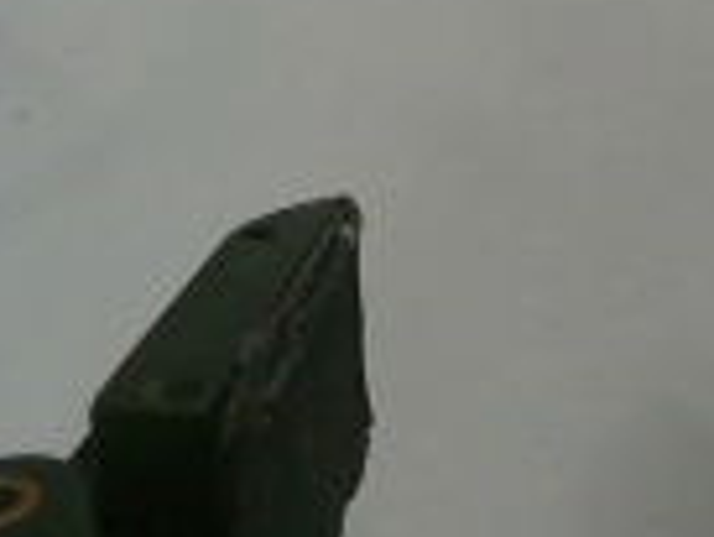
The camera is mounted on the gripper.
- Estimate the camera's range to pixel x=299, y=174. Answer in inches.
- 6.5 inches
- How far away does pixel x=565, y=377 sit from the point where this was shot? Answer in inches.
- 5.6 inches
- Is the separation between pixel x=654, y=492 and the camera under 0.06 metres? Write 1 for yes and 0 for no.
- 0
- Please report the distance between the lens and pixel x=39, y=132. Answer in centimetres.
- 17.8 centimetres
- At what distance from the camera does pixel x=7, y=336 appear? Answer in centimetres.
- 16.2 centimetres
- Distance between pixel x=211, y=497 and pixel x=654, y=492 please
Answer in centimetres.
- 7.9 centimetres
